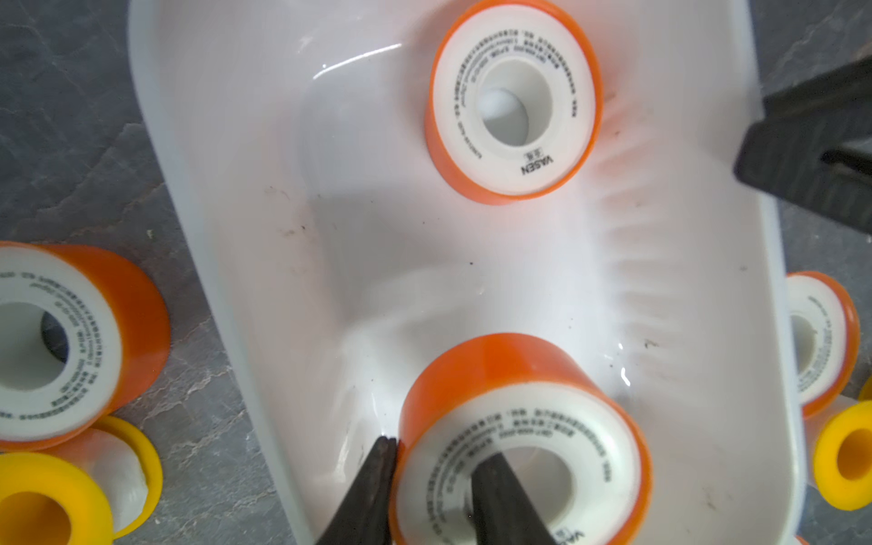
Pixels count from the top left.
Which way, and how far, should the hand shift sideways to be centered on the orange spool @ column 77, row 282?

0.127 m to the left

Is the orange spool @ column 77, row 282 still farther away than 0.057 m along the line the tool tip is pointing?

nope

